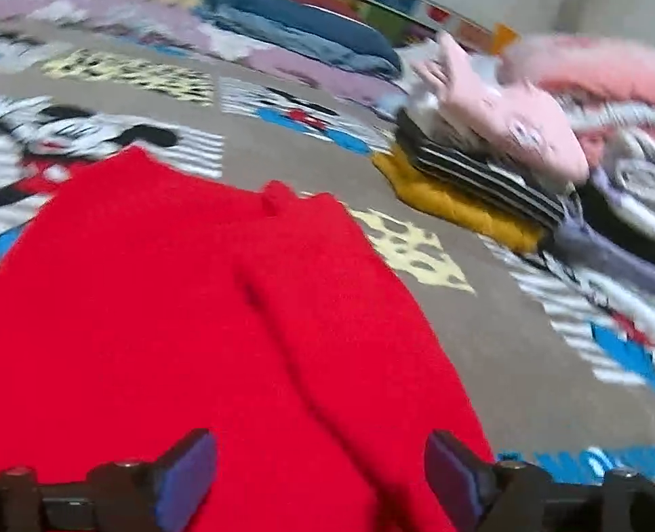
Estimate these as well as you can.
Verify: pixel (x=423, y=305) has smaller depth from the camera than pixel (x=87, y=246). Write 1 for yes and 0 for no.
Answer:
0
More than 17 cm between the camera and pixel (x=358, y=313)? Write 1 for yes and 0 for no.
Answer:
1
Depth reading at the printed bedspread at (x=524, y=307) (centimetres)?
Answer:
43.0 cm
